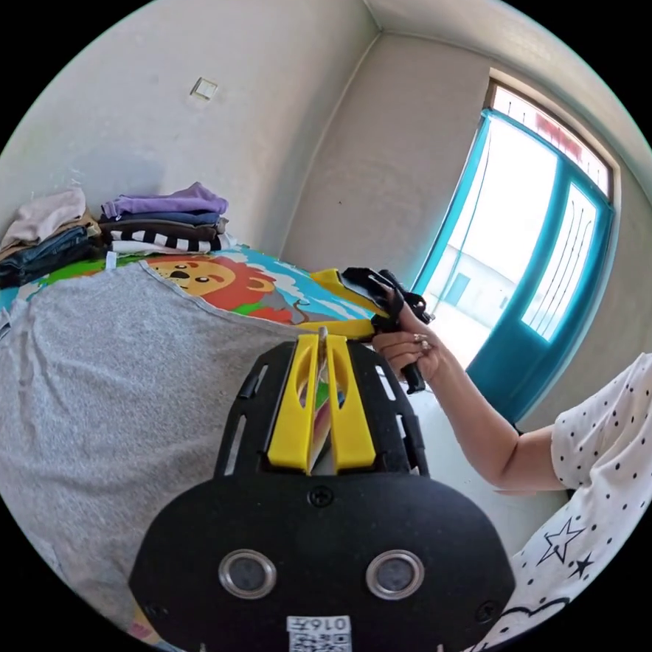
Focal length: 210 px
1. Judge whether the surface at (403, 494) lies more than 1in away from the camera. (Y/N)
Y.
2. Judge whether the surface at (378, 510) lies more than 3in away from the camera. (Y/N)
N.
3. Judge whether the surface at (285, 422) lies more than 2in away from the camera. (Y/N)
Y.
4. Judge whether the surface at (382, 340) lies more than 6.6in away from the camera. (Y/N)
Y.
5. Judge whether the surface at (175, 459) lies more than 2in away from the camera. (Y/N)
Y.
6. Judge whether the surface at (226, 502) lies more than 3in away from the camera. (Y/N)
N.
